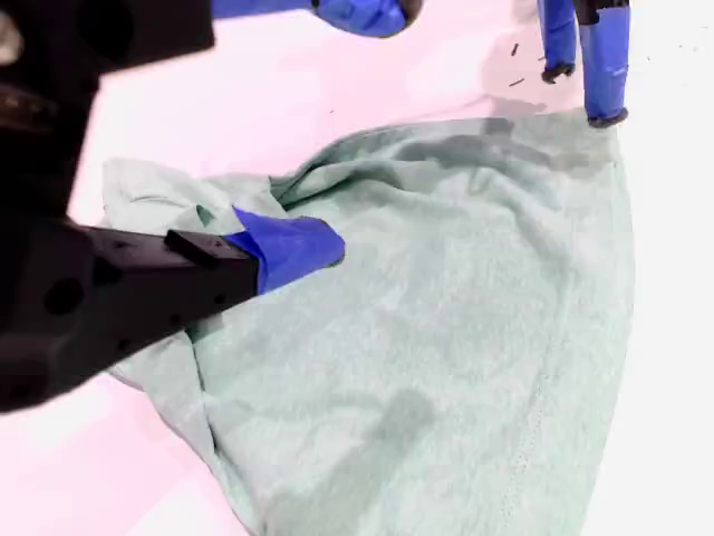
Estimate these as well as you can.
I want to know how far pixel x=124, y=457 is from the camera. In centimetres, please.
18.1cm
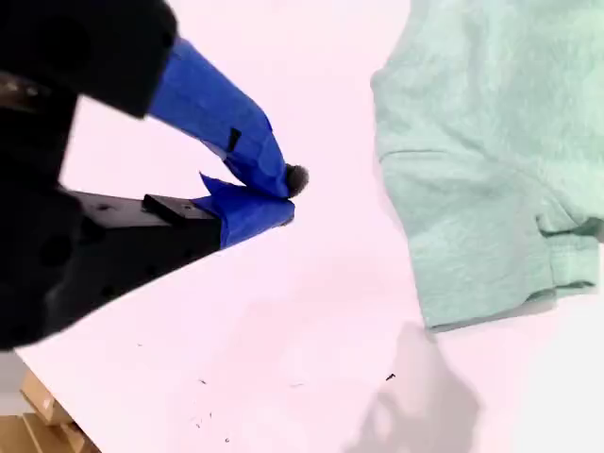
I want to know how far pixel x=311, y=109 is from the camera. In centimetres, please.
23.1cm
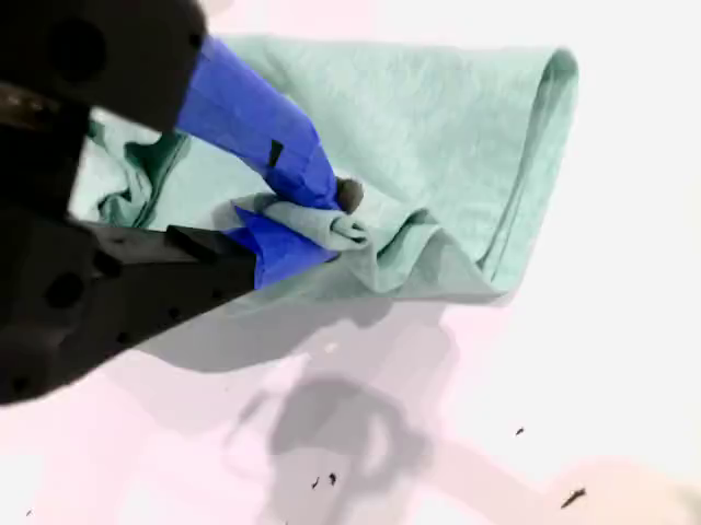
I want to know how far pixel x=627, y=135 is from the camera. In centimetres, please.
11.6cm
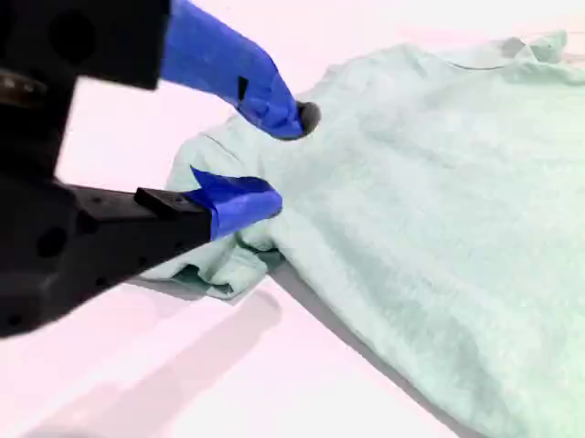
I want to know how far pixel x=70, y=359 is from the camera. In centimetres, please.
12.6cm
